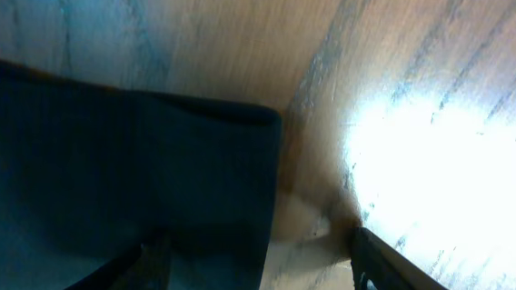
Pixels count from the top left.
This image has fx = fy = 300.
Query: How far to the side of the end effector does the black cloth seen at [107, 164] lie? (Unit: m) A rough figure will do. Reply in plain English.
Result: Just about 0.05 m to the left.
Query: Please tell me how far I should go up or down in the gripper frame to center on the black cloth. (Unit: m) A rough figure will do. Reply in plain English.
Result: 0.03 m up in the tool frame.
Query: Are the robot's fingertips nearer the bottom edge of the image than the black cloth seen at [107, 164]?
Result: Yes.
